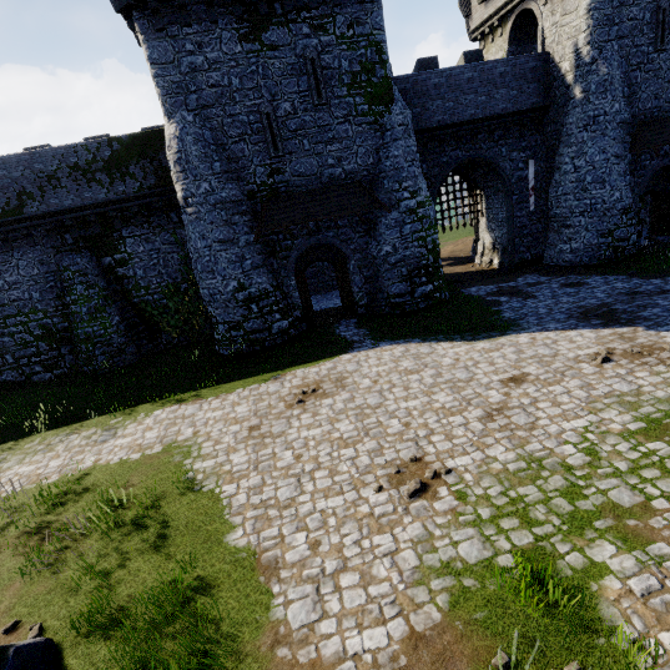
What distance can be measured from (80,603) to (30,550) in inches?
78.1

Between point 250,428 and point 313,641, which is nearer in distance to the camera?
point 313,641

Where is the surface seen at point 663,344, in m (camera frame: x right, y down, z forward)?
(9.21, 0.29, 10.81)

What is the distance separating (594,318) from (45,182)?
934 inches

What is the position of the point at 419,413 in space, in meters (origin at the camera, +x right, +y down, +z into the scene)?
(2.21, 2.05, 10.16)

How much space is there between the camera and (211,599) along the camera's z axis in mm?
6300

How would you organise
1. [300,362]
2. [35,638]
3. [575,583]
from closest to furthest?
[575,583]
[35,638]
[300,362]

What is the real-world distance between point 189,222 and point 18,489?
1159cm

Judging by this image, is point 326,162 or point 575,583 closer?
point 575,583

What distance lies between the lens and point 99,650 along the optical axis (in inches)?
231

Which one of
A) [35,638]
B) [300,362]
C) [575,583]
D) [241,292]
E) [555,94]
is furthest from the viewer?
[555,94]

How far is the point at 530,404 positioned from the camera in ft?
31.0

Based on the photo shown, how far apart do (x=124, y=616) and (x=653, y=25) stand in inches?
1187

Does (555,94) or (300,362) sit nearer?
(300,362)

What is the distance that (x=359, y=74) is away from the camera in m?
17.8

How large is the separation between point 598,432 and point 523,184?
66.2 feet

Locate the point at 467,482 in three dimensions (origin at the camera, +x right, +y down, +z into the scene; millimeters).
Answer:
(2571, 2858, 7504)

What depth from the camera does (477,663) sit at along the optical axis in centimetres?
461

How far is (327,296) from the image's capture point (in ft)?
89.2

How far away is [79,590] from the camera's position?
7085 millimetres

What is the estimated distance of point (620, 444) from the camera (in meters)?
7.54

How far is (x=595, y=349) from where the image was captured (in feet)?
37.3

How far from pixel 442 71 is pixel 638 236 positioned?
14.3m
